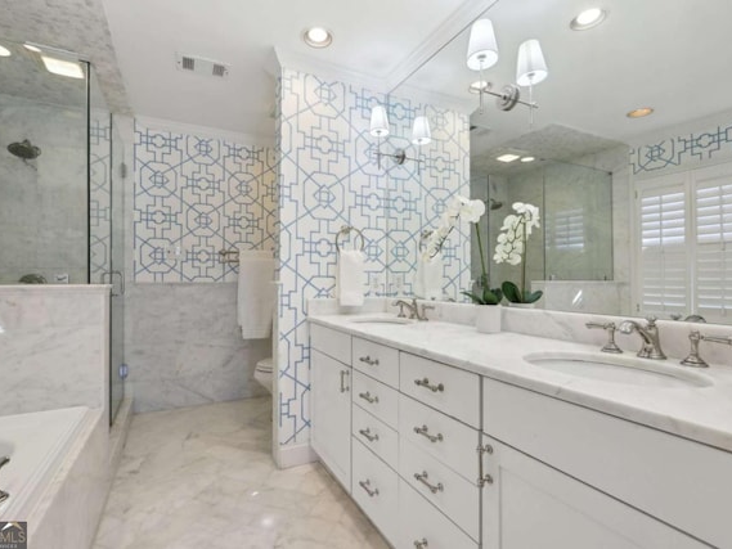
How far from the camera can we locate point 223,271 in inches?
121

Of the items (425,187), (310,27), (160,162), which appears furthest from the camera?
(160,162)

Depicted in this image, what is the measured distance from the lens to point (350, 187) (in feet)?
7.33

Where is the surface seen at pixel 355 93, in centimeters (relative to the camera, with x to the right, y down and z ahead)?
(-7, -116, 226)

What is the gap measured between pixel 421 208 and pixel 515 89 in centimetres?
82

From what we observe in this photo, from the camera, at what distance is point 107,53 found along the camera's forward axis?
199cm

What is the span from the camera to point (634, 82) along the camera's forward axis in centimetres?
119

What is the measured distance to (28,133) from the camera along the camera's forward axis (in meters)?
2.10

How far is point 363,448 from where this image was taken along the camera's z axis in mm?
1472

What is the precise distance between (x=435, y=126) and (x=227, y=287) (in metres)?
2.15

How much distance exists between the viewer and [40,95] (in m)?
2.07

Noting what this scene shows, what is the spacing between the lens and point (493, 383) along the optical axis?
88 centimetres

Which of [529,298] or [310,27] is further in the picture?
[310,27]

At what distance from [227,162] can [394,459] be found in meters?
2.80

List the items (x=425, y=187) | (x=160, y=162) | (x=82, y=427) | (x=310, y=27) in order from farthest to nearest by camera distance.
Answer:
(x=160, y=162)
(x=425, y=187)
(x=310, y=27)
(x=82, y=427)

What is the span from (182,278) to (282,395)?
1542mm

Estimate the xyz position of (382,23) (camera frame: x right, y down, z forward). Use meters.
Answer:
(0.08, -1.26, 1.79)

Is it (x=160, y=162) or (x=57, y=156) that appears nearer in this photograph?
(x=57, y=156)

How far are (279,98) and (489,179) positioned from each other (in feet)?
4.16

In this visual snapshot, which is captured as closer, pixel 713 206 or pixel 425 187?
pixel 713 206

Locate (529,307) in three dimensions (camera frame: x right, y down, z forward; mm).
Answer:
(684, 140, 1507)

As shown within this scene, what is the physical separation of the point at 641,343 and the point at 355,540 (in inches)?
50.2

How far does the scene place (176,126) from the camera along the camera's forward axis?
2.89 m
